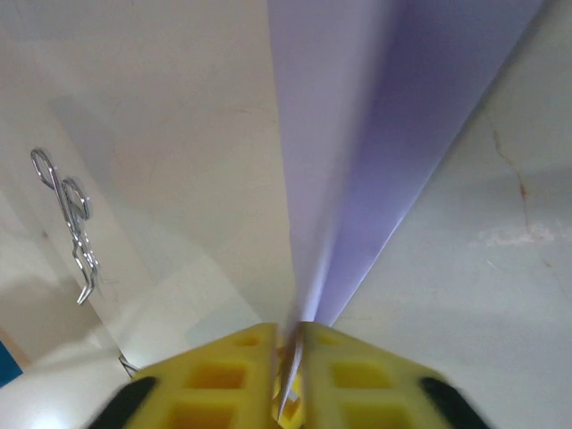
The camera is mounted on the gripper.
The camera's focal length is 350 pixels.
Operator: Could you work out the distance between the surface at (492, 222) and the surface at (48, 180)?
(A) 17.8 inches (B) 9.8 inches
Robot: A
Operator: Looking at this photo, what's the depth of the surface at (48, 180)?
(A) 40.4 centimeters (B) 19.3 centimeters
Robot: A
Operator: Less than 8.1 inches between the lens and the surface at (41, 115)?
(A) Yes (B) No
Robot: B
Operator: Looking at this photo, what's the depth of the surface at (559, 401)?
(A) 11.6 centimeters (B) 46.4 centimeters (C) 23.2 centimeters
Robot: A
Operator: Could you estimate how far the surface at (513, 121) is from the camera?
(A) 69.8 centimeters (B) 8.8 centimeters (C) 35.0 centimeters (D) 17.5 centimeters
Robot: B
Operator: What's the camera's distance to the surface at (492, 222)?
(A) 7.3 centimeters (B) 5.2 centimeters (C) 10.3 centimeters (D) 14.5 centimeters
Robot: C
